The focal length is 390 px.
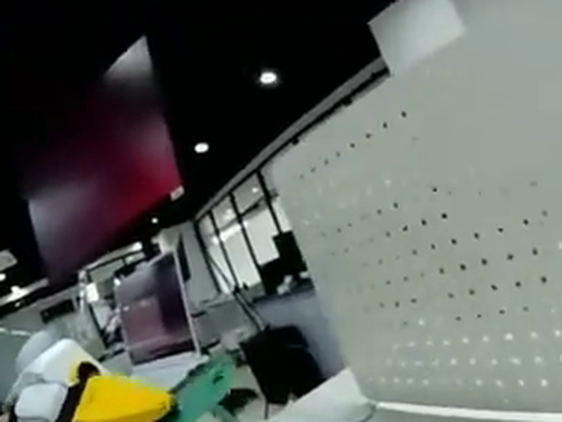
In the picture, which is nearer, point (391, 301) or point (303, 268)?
point (391, 301)

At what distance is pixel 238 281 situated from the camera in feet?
20.36

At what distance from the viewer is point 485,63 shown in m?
0.27

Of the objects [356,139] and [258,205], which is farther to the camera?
[258,205]

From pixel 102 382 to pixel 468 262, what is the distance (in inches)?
12.25

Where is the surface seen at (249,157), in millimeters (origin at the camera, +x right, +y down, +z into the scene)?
(-469, -777, 5635)

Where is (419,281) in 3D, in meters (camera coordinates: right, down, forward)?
(0.143, 0.072, 0.381)

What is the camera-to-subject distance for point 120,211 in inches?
29.99

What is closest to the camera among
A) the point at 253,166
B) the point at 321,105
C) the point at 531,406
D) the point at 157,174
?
the point at 531,406

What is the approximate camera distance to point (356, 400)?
1.775ft

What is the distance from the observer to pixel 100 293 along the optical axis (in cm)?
569.6

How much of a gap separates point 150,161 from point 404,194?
0.51 metres

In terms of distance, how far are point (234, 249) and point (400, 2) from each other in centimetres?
448.8

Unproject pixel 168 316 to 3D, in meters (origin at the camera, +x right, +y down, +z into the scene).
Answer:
(-0.257, 0.221, 0.821)

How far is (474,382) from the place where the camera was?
0.34 metres

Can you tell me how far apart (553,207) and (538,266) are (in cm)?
5.4

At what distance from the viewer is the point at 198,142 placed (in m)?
4.92

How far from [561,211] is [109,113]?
0.81 m

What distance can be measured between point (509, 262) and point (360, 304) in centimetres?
21.5

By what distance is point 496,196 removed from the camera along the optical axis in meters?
0.29

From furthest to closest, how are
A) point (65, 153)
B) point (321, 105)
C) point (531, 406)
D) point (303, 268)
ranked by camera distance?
point (321, 105) → point (303, 268) → point (65, 153) → point (531, 406)

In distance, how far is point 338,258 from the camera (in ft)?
1.58

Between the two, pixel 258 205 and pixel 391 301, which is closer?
pixel 391 301
